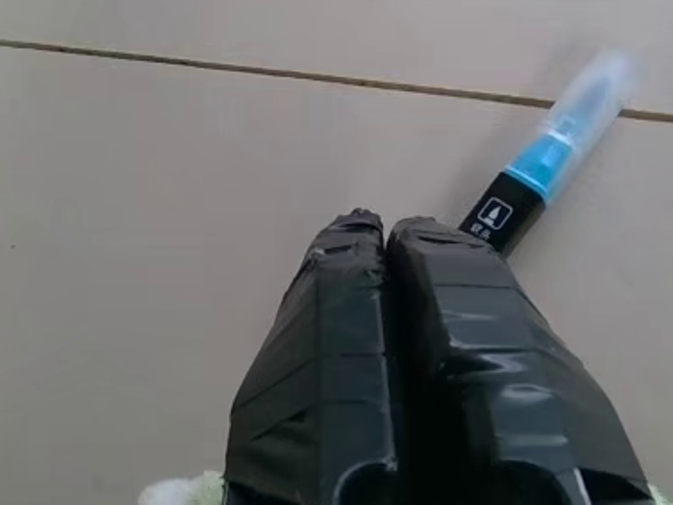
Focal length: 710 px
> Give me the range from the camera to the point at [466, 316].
Seen from the camera, the point at [466, 316] lies at a depth of 6.6cm.
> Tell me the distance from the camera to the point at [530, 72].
The estimated depth of the point at [530, 72] from the camera is 16.3cm.
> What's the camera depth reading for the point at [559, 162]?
From the look of it, the point at [559, 162] is 15.1cm from the camera.
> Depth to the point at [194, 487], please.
Measured from the camera, the point at [194, 487] is 14.3cm away.
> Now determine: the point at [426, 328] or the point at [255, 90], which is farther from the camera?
Between the point at [426, 328] and the point at [255, 90], the object deeper in the scene is the point at [255, 90].
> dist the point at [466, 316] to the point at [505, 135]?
A straight line from the point at [466, 316] to the point at [505, 135] would be 10.4cm long.
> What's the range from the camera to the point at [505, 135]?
The distance from the camera to the point at [505, 135] is 16.1cm.
